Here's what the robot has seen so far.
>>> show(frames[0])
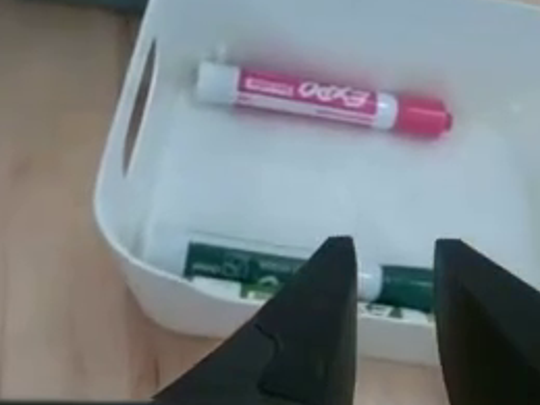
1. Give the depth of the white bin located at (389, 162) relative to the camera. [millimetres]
314 millimetres.
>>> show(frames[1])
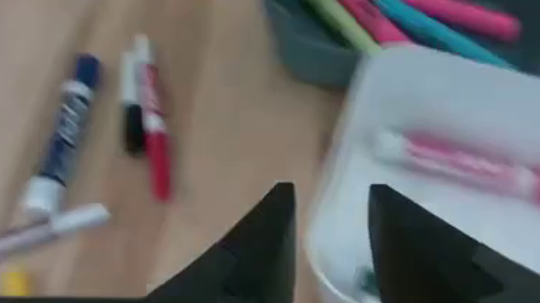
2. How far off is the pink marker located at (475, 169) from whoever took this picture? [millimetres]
270 millimetres.
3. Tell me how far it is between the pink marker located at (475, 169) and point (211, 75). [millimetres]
187 millimetres.
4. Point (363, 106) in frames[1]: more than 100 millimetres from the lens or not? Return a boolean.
True
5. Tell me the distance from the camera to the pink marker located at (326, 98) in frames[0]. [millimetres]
304 millimetres.
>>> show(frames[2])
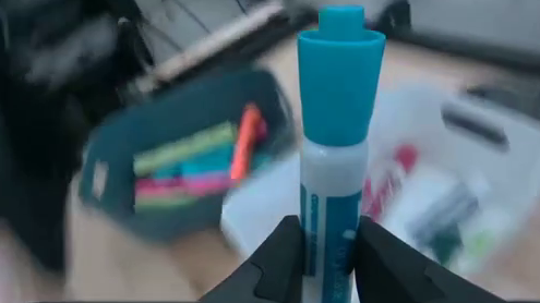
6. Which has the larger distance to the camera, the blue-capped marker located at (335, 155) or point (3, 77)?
Point (3, 77).
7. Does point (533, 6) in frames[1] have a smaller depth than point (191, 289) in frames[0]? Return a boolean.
False
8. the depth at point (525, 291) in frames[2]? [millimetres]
221 millimetres.
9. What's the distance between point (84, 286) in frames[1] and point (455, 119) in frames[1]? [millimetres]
222 millimetres.
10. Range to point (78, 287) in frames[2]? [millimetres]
341 millimetres.
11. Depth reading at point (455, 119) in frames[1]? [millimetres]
260 millimetres.
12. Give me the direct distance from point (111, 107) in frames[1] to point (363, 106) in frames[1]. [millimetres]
171 millimetres.
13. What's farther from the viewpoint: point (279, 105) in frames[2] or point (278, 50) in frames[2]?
Point (278, 50) in frames[2].
